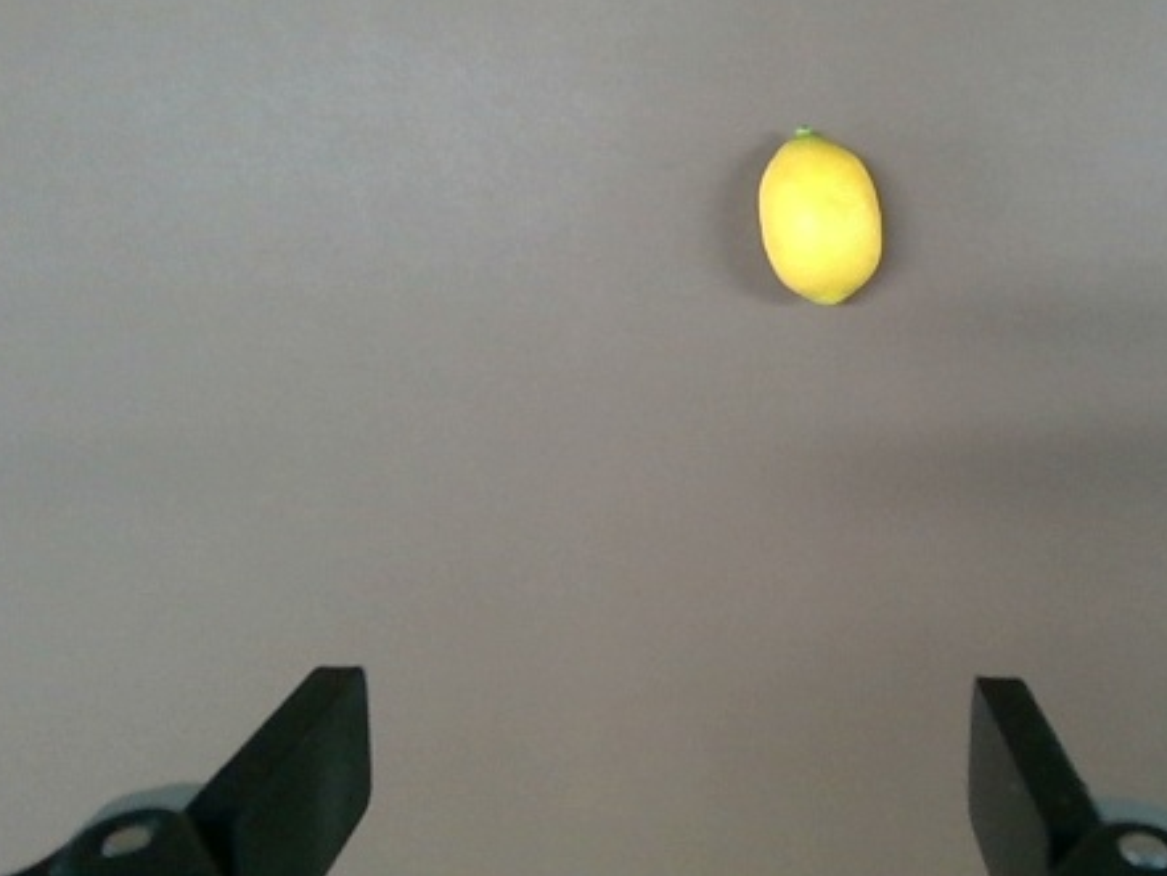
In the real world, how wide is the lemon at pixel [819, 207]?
Something like 0.061 meters.
